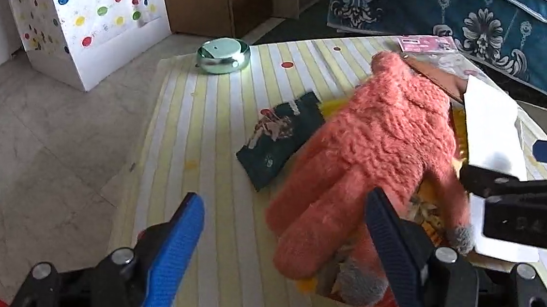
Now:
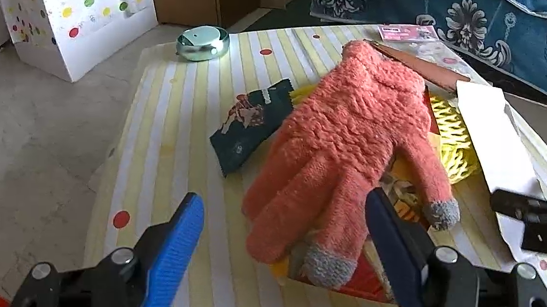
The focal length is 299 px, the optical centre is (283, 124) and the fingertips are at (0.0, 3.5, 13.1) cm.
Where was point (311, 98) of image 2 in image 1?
[344, 112]
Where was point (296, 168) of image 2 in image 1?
[330, 181]
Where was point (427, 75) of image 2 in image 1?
[452, 90]
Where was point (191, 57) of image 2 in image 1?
[212, 70]
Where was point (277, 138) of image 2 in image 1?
[308, 150]
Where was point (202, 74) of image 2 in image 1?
[223, 87]
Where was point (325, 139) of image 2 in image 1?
[360, 155]
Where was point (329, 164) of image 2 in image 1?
[364, 180]
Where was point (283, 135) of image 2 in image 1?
[315, 146]
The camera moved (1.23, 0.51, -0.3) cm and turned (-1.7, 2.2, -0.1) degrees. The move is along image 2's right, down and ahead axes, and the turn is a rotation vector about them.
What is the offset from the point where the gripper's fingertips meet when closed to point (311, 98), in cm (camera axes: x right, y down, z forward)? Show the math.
Same point in image 1: (344, 112)
Lens distortion: small
Corrected for the turn = (344, 112) rotated by (1.7, -2.2, 0.1) degrees = (332, 103)
Shift in x = 332 - 311 = 21 px
Pixels from centre = 332 - 283 = 49 px
Depth = (focal length * move right - pixels from centre * move ahead) / shift = (299 * 1.23 - 49 * (-0.3)) / 21 = (367.77 - (-14.7)) / 21 = 382.47 / 21 = 18.2 cm
Right of the camera = (x - centre x) * depth / focal length = (311 - 283) * 18.2 / 299 = 1.7 cm
Down from the camera = (y - centre y) * depth / focal length = (98 - 124) * 18.2 / 299 = -1.6 cm
Offset = (right, down, depth) - fingertips = (1.7, -1.6, 18.2) - (0.0, 3.5, 13.1) = (1.7, -5.1, 5.1) cm
Between the fingers? no
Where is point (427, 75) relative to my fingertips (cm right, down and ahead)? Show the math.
Same point in image 1: (452, 90)
Lens distortion: too large to triangulate
Estimated depth ≈ 22.8 cm
Right of the camera ≈ 12.0 cm
Down from the camera ≈ -4.1 cm
Offset = (right, down, depth) - fingertips = (12.0, -4.1, 22.8) - (0.0, 3.5, 13.1) = (12.0, -7.6, 9.7) cm
Between the fingers? no
